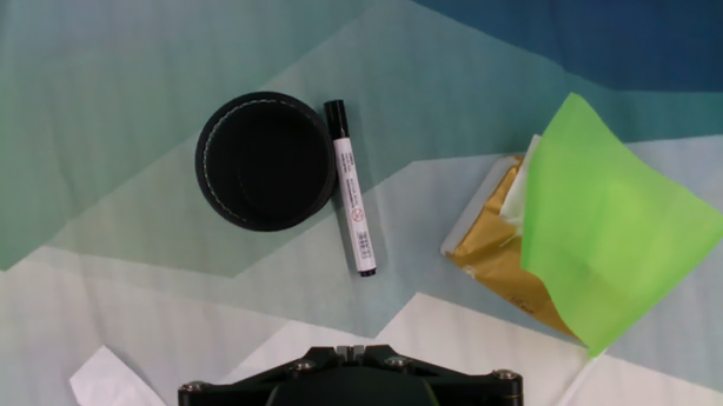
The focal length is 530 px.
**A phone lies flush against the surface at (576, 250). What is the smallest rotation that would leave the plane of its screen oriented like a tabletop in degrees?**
29

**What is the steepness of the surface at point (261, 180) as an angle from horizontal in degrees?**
1

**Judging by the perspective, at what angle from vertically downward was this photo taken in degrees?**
1

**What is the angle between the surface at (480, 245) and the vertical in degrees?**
80

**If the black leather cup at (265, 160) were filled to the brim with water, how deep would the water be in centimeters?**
9.2

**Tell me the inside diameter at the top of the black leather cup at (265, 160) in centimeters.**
8.1

